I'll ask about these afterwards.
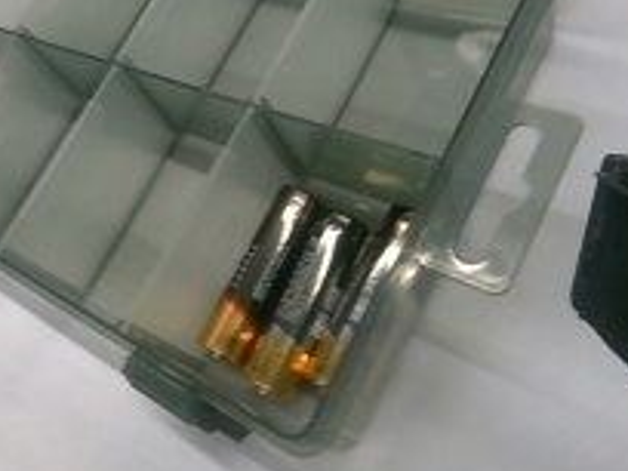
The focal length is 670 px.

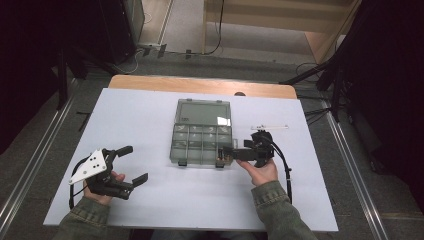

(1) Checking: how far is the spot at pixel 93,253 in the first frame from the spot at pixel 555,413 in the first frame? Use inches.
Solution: 5.1 inches
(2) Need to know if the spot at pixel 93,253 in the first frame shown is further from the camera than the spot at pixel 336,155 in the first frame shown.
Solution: yep
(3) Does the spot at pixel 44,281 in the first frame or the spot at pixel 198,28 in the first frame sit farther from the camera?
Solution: the spot at pixel 198,28 in the first frame
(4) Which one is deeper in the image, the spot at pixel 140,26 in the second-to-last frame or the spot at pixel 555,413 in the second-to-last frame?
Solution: the spot at pixel 140,26 in the second-to-last frame
